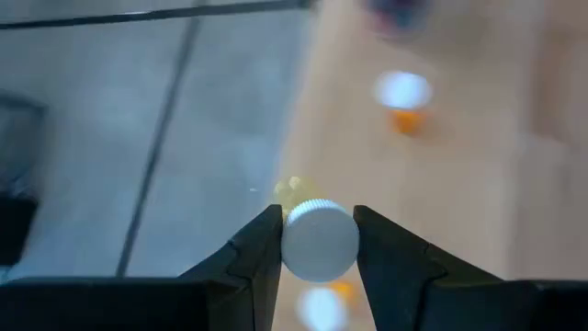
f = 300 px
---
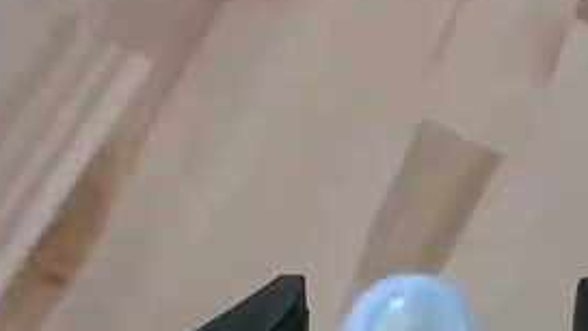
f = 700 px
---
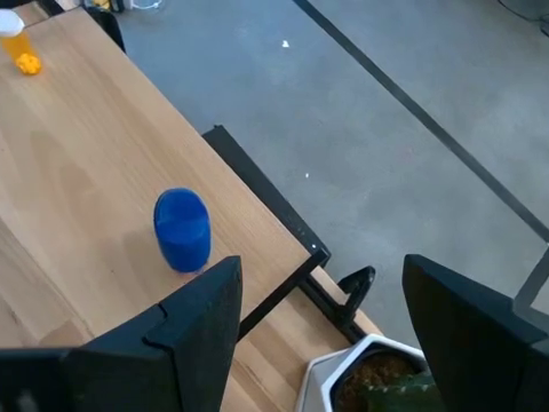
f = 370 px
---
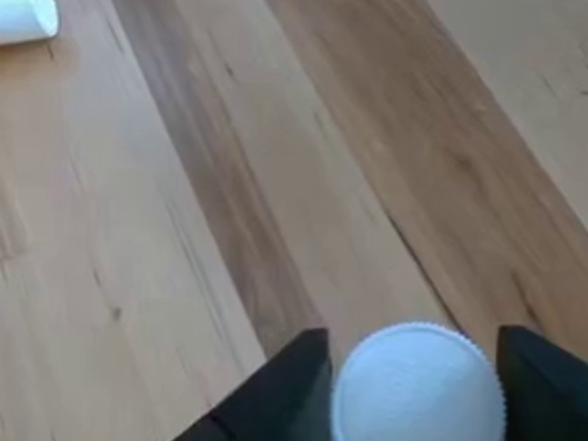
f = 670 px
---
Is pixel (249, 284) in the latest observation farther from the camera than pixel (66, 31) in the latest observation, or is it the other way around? Pixel (66, 31) in the latest observation.
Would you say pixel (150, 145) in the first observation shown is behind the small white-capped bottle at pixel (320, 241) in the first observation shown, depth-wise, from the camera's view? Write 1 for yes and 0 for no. 1
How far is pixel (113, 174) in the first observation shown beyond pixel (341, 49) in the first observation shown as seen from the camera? About 1.526 m.
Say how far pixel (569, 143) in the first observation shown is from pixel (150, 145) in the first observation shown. About 1.832 m.
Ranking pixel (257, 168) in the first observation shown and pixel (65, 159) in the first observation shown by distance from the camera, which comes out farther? Pixel (65, 159) in the first observation shown.
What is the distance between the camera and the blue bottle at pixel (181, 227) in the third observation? About 0.277 m.
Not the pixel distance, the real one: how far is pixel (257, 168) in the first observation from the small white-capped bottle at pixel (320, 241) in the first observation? About 1.364 m.
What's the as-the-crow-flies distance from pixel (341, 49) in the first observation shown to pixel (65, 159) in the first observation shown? About 2.384 m.
